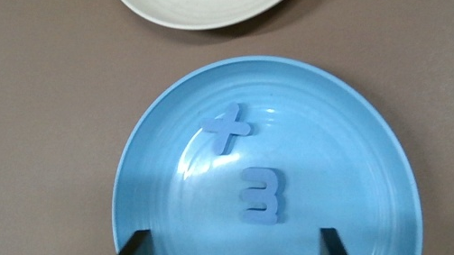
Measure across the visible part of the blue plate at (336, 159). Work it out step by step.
Actual size ≈ 18.8 cm
Opposite edges: (114, 191), (417, 191)
Size in pixels = 417 - 114 = 303 px
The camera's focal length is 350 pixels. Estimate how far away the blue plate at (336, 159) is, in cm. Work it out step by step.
Depth = focal length · actual size / size in pixels = 350 · 18.8 / 303 = 21.7 cm
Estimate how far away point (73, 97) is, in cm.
29.5
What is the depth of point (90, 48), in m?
0.294
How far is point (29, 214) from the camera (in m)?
0.297
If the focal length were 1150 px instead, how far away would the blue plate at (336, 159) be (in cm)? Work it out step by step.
Depth = focal length · actual size / size in pixels = 1150 · 18.8 / 303 = 71.4 cm
